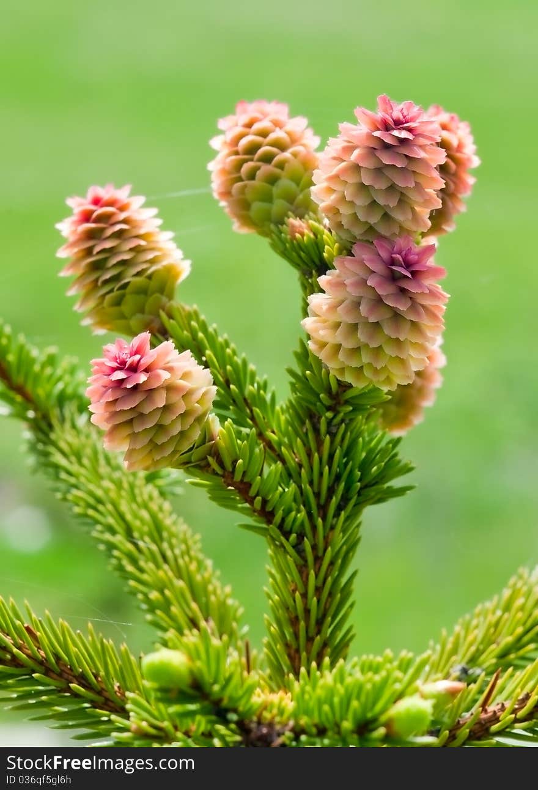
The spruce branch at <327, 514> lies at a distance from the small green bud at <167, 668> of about 7 cm.
